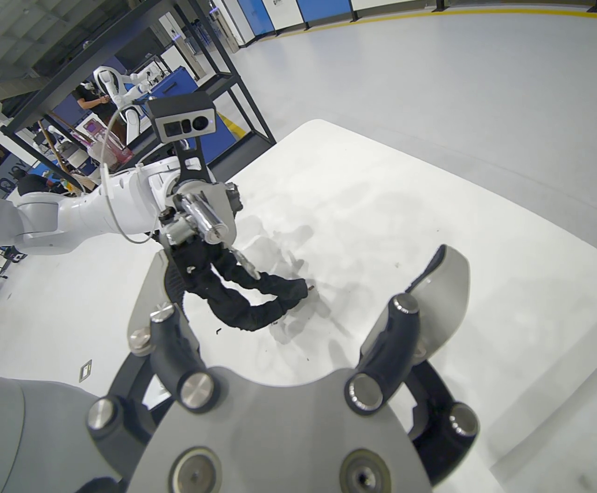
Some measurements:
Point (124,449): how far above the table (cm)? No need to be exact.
~28 cm.
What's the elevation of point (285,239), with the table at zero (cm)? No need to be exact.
~0 cm.
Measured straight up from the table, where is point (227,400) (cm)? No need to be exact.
~27 cm.
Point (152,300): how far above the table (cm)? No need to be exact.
~27 cm.
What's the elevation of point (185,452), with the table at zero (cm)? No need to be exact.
~28 cm.
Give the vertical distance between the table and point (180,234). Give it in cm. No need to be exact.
~24 cm.
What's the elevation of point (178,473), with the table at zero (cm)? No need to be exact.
~28 cm.
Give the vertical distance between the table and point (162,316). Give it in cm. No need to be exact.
~27 cm.
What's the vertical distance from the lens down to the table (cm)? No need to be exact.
~33 cm.
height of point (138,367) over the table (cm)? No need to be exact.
~27 cm.
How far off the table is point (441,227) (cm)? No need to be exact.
~0 cm.
